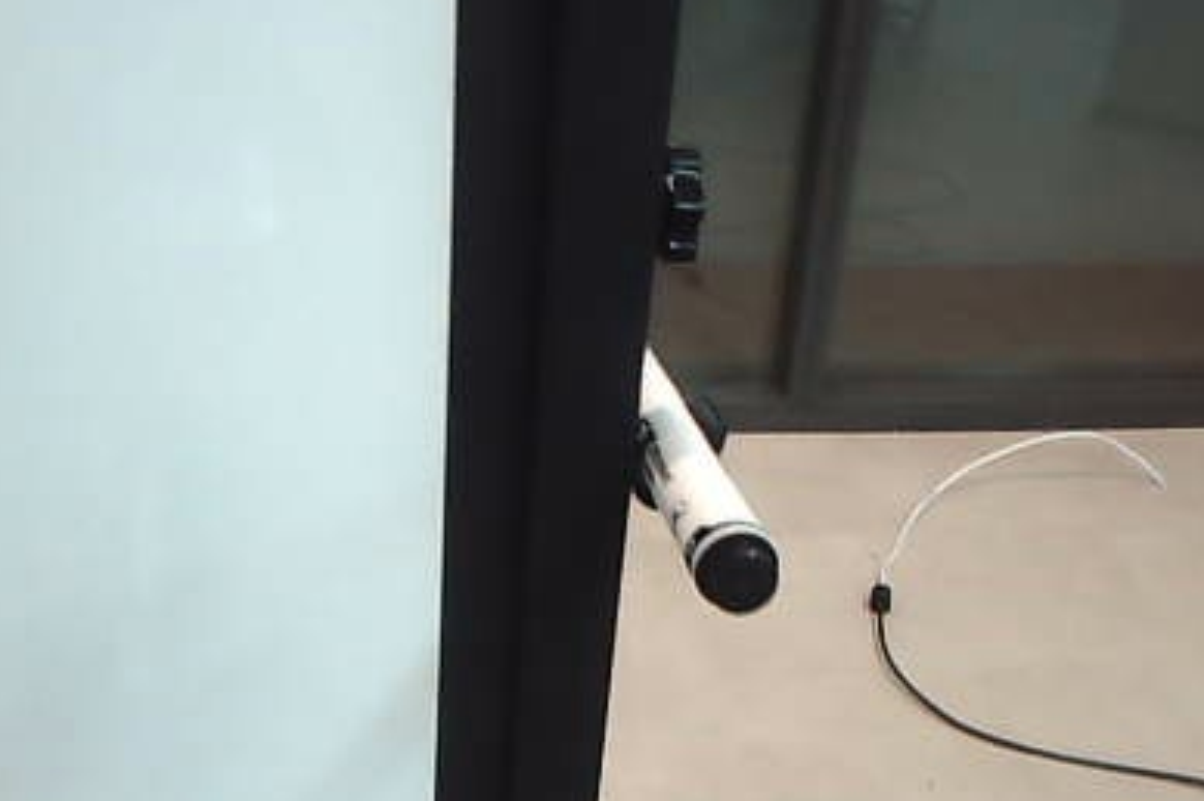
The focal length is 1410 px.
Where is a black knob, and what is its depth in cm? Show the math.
Position in the image: (687, 162)
Edges: (680, 262), (688, 148)
Apparent size = √((688 - 680)² + (262 - 148)²) = 114 px
True size ≈ 2.2 cm
Depth = focal length × true size / apparent size = 1410 × 2.2 / 114 = 27.2 cm
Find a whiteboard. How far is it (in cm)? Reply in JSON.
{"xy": [44, 85], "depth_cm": 23.7}
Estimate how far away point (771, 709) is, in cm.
158.1
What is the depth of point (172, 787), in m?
0.310
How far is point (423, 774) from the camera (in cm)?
32.5
